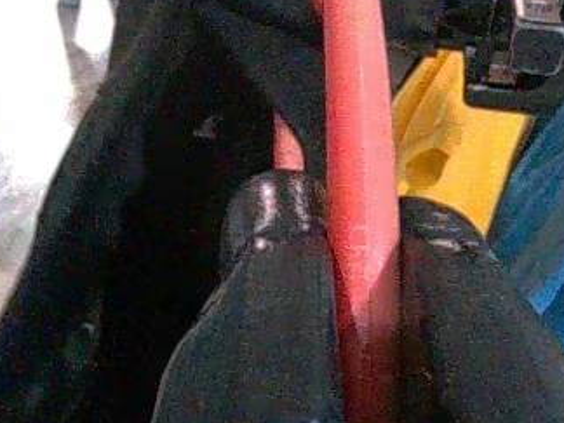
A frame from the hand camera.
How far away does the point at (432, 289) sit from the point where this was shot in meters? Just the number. 0.069
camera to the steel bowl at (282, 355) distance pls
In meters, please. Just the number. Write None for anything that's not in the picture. None
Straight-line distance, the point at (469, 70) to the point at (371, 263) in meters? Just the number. 0.135
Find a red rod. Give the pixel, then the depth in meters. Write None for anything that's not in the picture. (347, 20), 0.091 m
